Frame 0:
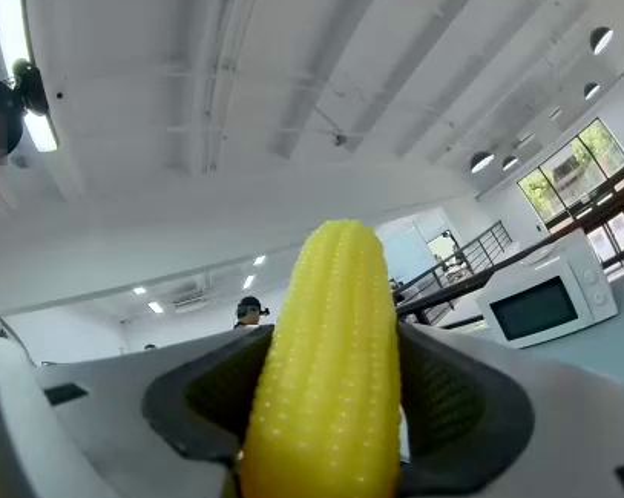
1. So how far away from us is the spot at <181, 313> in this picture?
6.11 m.
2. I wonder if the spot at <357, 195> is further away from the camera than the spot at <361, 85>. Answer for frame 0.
Yes.
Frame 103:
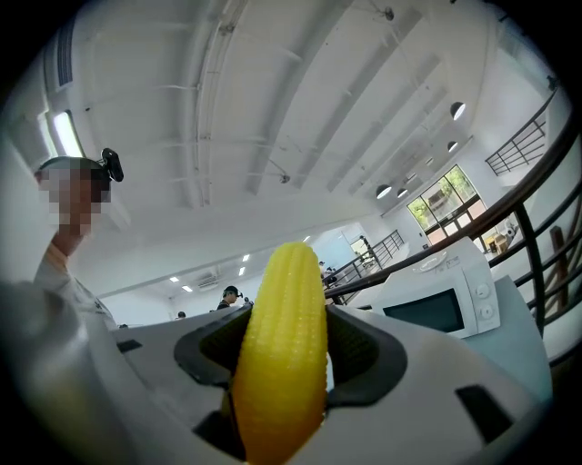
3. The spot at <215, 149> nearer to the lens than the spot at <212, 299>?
Yes.
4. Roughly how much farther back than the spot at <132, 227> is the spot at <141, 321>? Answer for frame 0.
3.31 m.
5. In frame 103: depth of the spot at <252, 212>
3.04 m.
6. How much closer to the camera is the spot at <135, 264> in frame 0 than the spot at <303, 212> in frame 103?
1.55 m.
